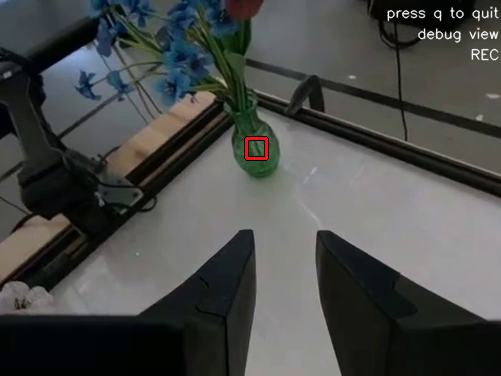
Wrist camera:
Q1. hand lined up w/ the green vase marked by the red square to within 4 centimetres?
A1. No.

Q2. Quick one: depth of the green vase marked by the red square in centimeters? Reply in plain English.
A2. The scene depth at the green vase marked by the red square is 52.8 centimetres.

